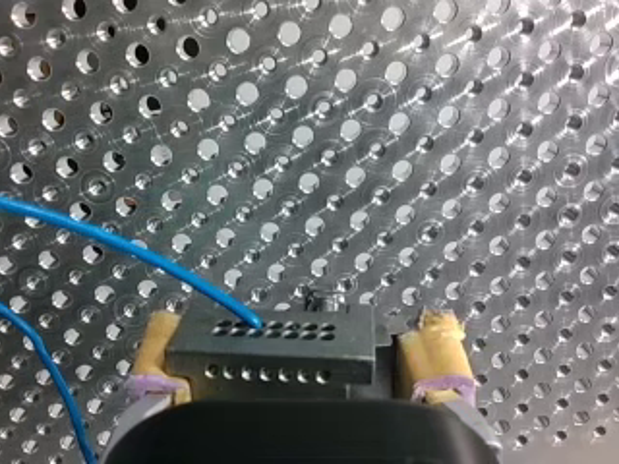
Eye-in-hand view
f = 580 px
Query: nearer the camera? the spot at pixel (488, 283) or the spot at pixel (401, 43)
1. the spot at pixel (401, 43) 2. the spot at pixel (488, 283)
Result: 1. the spot at pixel (401, 43)
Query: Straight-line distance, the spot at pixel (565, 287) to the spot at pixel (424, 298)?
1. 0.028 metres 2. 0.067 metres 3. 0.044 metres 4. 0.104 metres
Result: 2. 0.067 metres
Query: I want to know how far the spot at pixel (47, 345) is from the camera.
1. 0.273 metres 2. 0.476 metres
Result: 1. 0.273 metres
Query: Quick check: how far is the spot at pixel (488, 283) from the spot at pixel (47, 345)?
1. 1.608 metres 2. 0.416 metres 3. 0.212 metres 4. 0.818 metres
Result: 3. 0.212 metres
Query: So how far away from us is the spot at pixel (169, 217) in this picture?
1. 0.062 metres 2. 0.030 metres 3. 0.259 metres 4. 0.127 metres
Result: 3. 0.259 metres
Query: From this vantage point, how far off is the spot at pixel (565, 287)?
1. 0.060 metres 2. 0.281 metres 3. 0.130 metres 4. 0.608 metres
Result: 2. 0.281 metres
